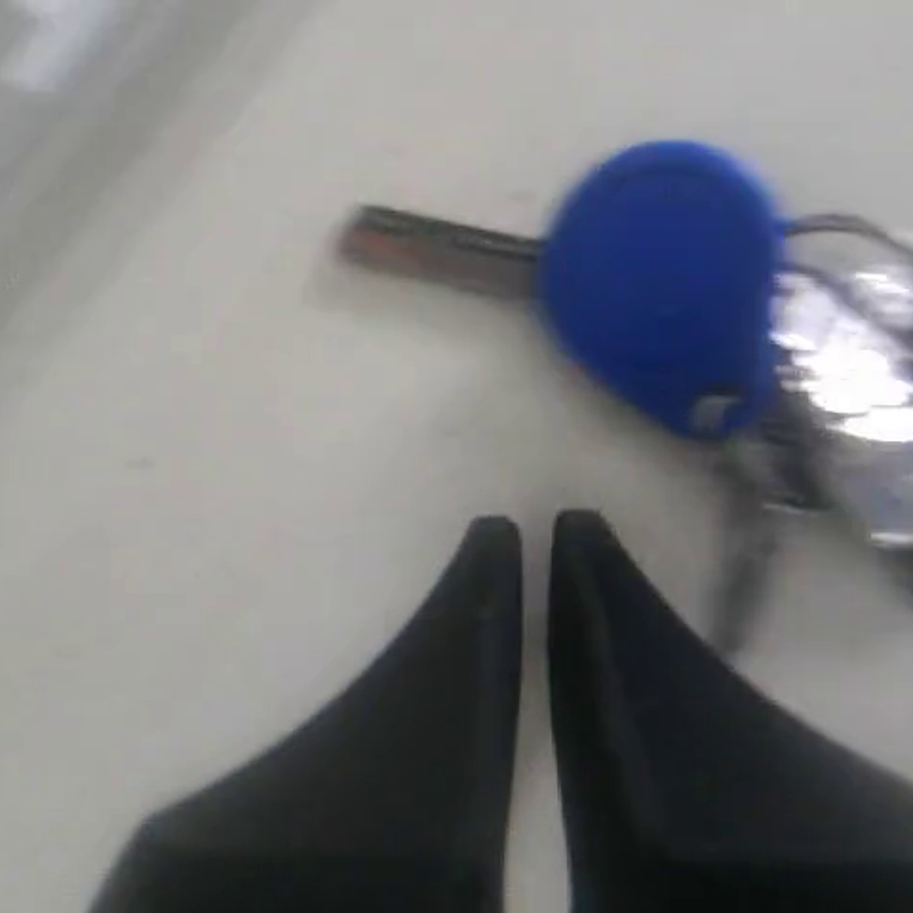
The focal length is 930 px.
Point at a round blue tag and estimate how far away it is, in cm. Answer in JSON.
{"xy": [660, 288], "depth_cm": 12.1}
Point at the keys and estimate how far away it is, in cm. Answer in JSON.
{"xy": [860, 409], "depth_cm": 12.0}
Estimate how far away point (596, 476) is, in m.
0.13
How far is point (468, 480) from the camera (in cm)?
12.9
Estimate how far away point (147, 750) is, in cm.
13.1
